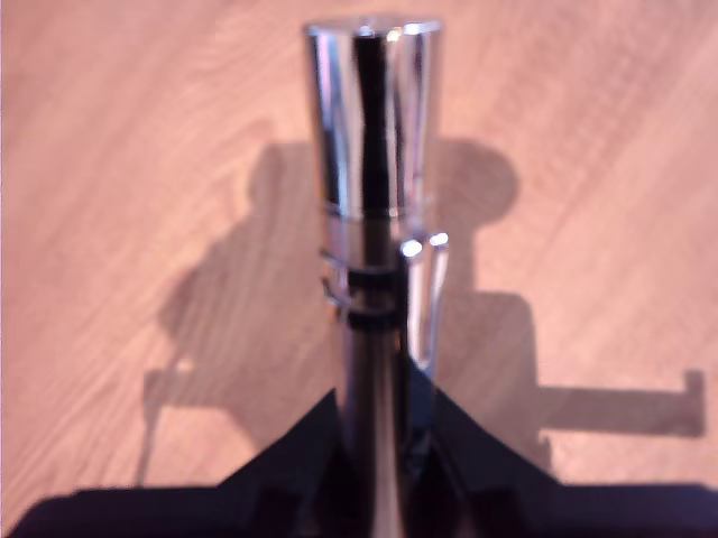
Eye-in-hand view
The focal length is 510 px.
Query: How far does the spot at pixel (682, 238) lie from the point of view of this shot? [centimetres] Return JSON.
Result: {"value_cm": 16}
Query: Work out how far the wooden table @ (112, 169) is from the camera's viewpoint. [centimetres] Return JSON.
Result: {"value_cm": 21}
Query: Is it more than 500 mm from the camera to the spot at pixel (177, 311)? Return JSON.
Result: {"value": false}
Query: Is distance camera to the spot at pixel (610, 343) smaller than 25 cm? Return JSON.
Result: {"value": true}
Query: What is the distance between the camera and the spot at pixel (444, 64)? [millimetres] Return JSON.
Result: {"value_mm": 182}
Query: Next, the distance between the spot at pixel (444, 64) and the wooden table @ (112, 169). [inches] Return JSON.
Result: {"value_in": 6}
